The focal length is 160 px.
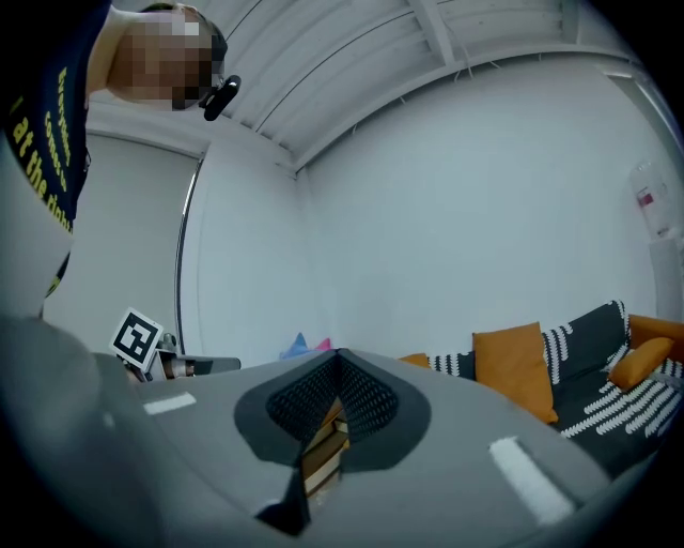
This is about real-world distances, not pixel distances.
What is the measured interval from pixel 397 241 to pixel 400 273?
22.5cm

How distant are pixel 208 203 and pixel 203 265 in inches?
18.35

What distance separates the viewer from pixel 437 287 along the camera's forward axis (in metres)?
0.908

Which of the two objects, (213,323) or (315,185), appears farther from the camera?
(315,185)

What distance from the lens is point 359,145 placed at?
132.3 centimetres

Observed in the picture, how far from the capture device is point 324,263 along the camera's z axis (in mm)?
1434

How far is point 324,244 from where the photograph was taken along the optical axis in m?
1.474

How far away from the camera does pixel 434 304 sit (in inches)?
35.79

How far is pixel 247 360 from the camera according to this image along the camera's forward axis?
822mm

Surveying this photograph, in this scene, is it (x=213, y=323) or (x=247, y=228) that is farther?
(x=247, y=228)

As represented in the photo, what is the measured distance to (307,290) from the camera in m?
1.370

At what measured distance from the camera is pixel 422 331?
0.936 metres

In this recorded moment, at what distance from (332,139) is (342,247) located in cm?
116.4

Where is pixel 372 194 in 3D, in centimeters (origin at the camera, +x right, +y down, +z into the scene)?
(24.2, -61.8, 121.8)

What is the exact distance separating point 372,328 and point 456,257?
74.4cm

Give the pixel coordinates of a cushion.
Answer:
(515, 370)

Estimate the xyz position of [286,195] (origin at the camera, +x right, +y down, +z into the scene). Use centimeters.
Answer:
(-57.6, -78.6, 154.3)

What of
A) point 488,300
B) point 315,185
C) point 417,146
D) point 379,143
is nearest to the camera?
point 488,300
